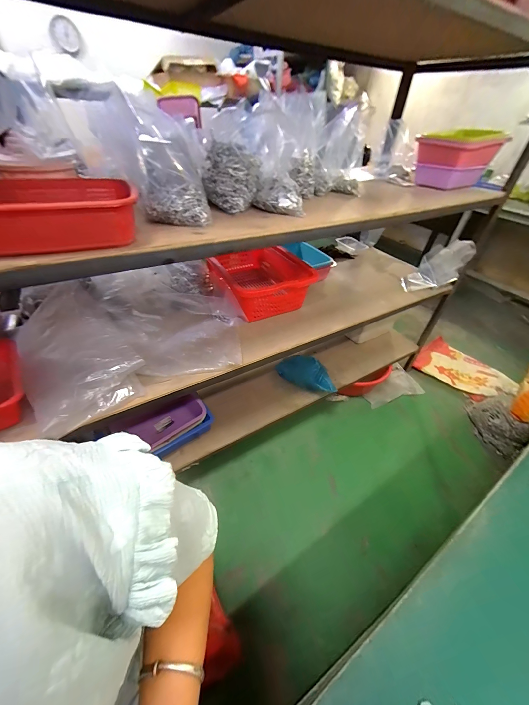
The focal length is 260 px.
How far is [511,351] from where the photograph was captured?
1998 millimetres

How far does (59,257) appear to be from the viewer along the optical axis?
40.9cm

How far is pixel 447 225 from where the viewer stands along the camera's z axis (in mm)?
2044

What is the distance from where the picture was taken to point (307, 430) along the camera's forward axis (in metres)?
1.283

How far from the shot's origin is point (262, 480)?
3.673 feet

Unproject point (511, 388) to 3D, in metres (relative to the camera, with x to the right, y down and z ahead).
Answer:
(1.318, 0.191, 1.406)

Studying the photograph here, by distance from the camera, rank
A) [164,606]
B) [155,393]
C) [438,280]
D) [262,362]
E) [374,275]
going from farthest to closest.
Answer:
[374,275] → [438,280] → [262,362] → [155,393] → [164,606]

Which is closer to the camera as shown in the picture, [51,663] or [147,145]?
[51,663]

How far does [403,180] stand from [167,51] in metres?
1.231

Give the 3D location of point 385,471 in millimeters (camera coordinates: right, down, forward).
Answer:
(542, 533, 1176)

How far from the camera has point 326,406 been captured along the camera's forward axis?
139.6cm

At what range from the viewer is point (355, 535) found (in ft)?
3.251

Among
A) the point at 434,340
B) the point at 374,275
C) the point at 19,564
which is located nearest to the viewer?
the point at 19,564

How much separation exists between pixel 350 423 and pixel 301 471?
14.47 inches

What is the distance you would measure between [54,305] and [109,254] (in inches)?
16.71

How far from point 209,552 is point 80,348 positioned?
0.559m

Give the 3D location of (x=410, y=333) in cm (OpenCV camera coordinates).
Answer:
(114.3, -15.1, 205.8)

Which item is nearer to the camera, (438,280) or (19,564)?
(19,564)

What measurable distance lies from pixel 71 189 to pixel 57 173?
0.155 feet

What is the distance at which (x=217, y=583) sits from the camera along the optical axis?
0.847 m

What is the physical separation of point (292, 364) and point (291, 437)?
0.361 m

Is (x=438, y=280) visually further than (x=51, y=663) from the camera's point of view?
Yes

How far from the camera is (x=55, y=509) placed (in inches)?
5.27
